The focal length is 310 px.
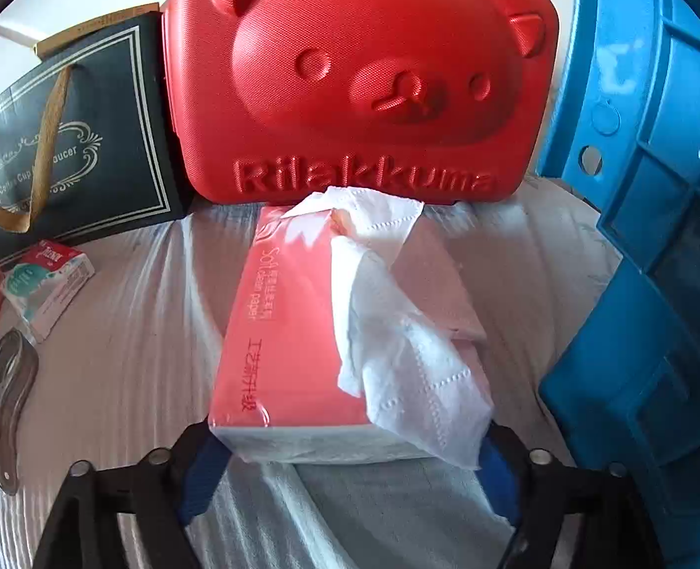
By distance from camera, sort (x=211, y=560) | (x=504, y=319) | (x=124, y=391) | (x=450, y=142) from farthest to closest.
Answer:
(x=450, y=142) > (x=504, y=319) > (x=124, y=391) > (x=211, y=560)

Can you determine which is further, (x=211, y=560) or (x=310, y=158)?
(x=310, y=158)

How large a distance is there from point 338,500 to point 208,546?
0.189 feet

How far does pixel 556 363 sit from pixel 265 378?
0.132 meters

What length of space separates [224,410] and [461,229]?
0.723ft

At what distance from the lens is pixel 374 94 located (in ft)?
0.508

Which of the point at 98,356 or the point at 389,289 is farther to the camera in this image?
the point at 98,356

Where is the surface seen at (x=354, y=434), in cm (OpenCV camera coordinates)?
(0.1, 4.2, 7.8)

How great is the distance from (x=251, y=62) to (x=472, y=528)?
0.823 feet

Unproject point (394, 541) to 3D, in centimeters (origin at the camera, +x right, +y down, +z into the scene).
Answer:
(1.7, 9.4, 8.2)

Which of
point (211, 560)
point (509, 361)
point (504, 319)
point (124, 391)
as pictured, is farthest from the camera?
point (504, 319)

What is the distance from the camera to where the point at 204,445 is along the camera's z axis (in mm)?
74

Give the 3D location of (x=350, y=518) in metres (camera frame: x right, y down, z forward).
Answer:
(0.000, 0.086, 0.089)

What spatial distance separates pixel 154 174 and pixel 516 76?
276 millimetres

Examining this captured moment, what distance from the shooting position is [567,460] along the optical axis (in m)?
0.103

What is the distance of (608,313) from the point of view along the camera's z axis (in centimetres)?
8.8

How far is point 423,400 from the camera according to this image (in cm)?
7.3

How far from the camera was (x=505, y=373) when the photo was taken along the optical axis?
0.465ft

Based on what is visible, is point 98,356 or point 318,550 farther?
point 98,356

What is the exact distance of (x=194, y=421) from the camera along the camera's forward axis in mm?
114

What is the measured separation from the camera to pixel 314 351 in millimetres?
89

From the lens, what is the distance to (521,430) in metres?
0.117

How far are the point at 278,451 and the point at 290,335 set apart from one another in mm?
40
